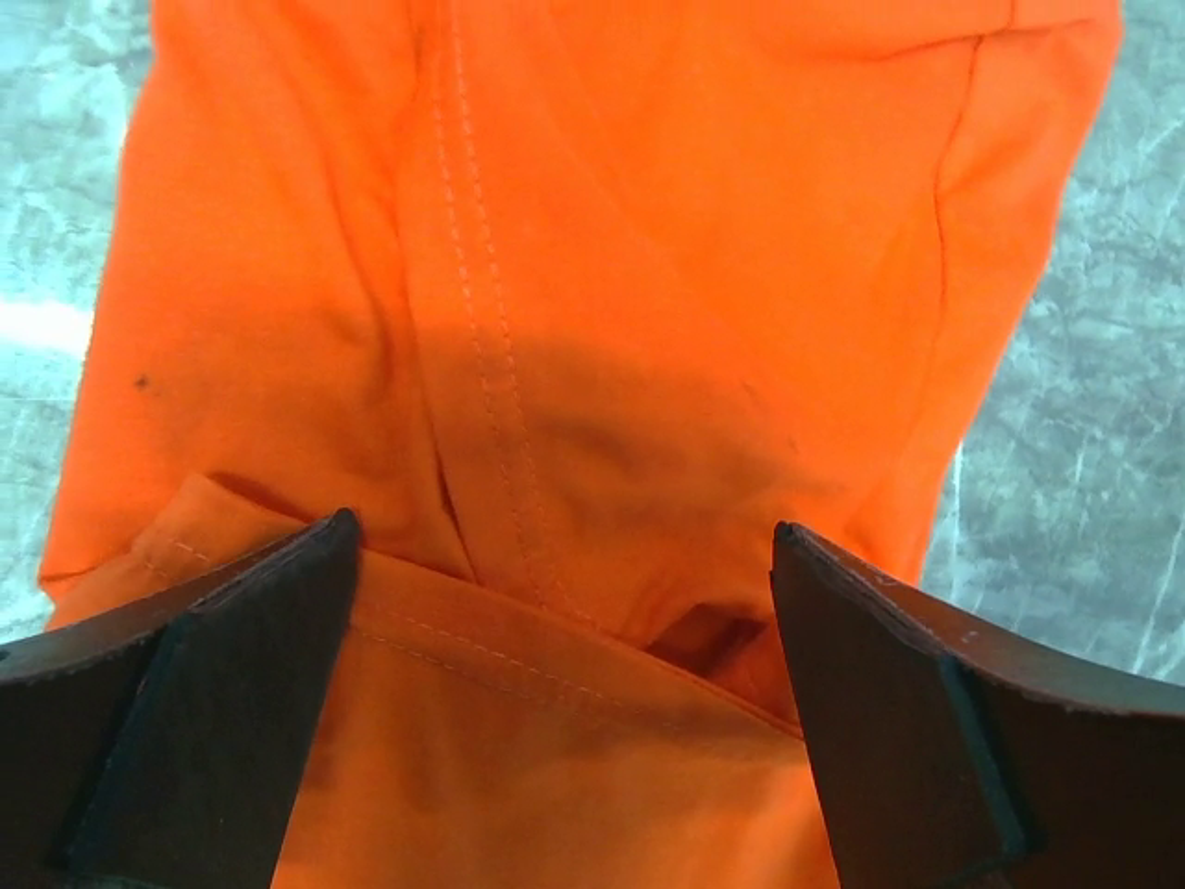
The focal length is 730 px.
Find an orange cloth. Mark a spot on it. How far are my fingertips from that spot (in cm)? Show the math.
Where the fingertips would meet: pixel (561, 535), depth ≈ 14.9 cm
Orange cloth: pixel (586, 291), depth ≈ 14.9 cm
Ahead = object depth - fingertip depth = 14.9 - 14.9 = 0.0 cm
Right of the fingertips ≈ 0.5 cm
Down from the fingertips ≈ -5.0 cm
Total distance = sqrt(ahead^2 + right^2 + down^2) = sqrt(0.0^2 + 0.5^2 + (-5.0)^2) = 5.0 cm
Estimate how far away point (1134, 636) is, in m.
0.283
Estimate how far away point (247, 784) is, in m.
0.103
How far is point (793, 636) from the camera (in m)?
0.133
